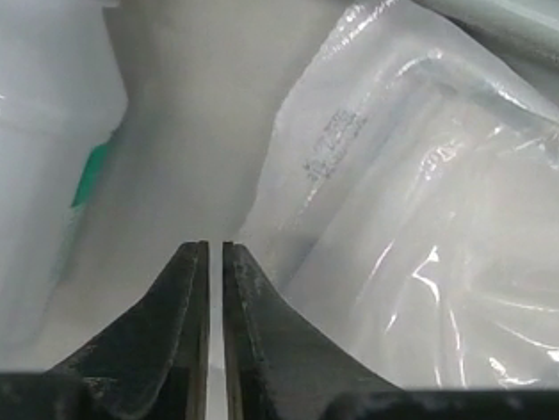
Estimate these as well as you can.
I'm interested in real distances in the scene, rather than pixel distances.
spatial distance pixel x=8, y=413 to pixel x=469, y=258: 148 mm
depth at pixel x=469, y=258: 169 mm
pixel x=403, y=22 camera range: 153 mm
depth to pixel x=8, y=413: 32 mm
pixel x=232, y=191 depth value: 168 mm
